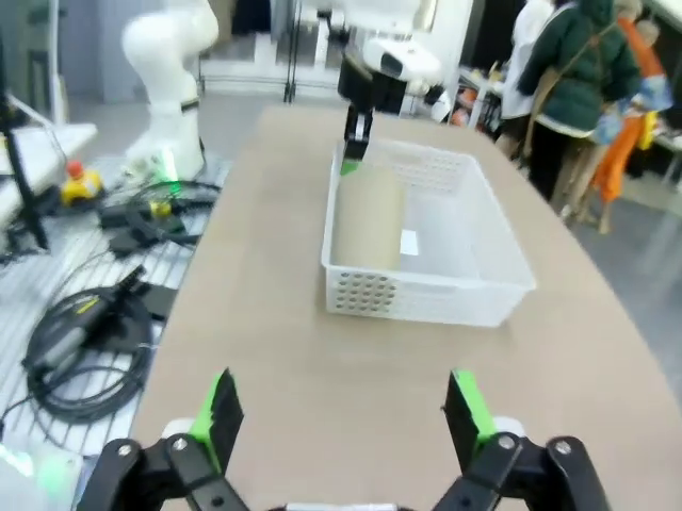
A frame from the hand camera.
Q: If I drew a straight line from the basket seen at x=501, y=240 to the spot at pixel x=296, y=202, how long would it be, in mm? A rough figure will do.
A: Estimated: 289 millimeters.
Q: Say how far the spot at pixel x=578, y=213 is from the spot at pixel x=480, y=475. (Unit: mm) A rough figure will do.
A: Somewhere around 3103 millimeters.
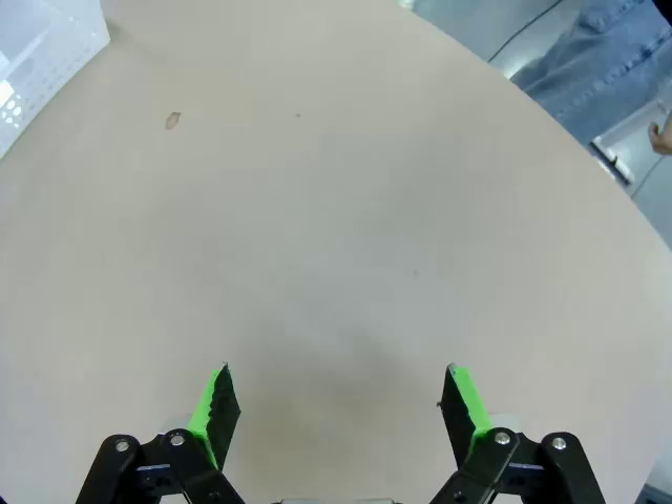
Q: If I drew a straight line from the basket seen at x=42, y=57 to the spot at pixel x=414, y=158, how long would it be, in mm? A rough figure will do.
A: Estimated: 322 millimeters.
Q: Say how far the spot at pixel x=497, y=320 is from the spot at pixel x=470, y=108. (Unit: mm) A rough figure will do.
A: Somewhere around 181 millimeters.
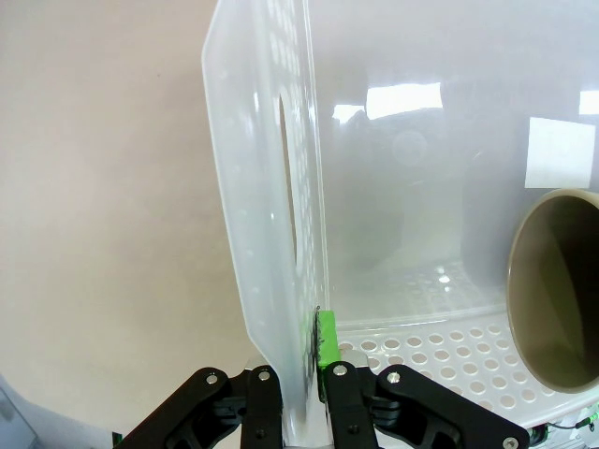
Q: If I drew a straight line from the spot at pixel x=108, y=78 to the spot at pixel x=533, y=282, how long would it be, in mm? A rough figure will do.
A: Estimated: 265 millimeters.
Q: Say how far the spot at pixel x=28, y=74 is from the spot at pixel x=145, y=186. (Unit: mm) A rough figure will do.
A: Somewhere around 121 millimeters.
